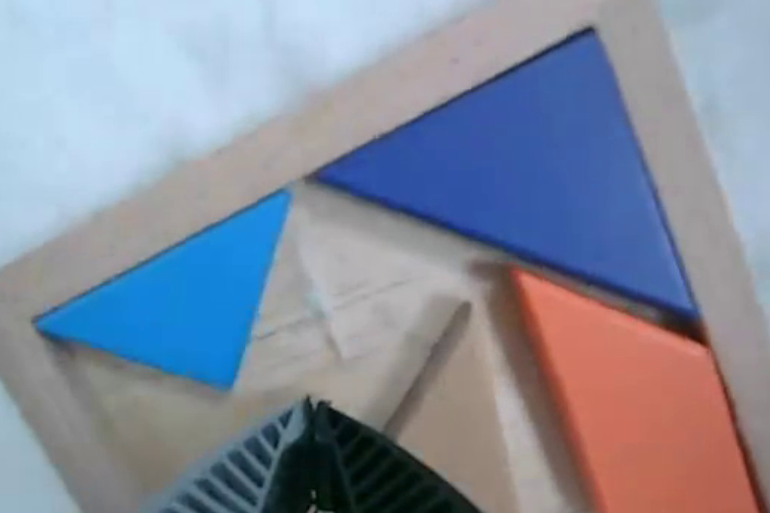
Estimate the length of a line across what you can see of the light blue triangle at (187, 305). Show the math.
True size ~ 2.5 cm
Edge pixels: (160, 253), (230, 386)
Apparent size = sqrt((230 - 160)**2 + (386 - 253)**2) = 150 px
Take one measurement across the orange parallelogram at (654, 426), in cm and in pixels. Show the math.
True size ~ 2.6 cm
Edge pixels: (576, 455), (727, 401)
Apparent size = sqrt((727 - 576)**2 + (455 - 401)**2) = 160 px
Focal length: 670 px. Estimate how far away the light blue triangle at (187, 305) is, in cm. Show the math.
Depth = focal length * true size / apparent size = 670 * 2.5 / 150 = 11.2 cm
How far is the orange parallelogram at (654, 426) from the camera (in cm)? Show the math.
Depth = focal length * true size / apparent size = 670 * 2.6 / 160 = 10.9 cm
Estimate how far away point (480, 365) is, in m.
0.12
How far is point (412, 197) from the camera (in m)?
0.11
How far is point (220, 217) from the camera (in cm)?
11.0
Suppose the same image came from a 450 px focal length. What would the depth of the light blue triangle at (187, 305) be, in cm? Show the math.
Depth = focal length * true size / apparent size = 450 * 2.5 / 150 = 7.5 cm
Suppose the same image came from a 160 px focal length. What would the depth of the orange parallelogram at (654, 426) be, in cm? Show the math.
Depth = focal length * true size / apparent size = 160 * 2.6 / 160 = 2.6 cm
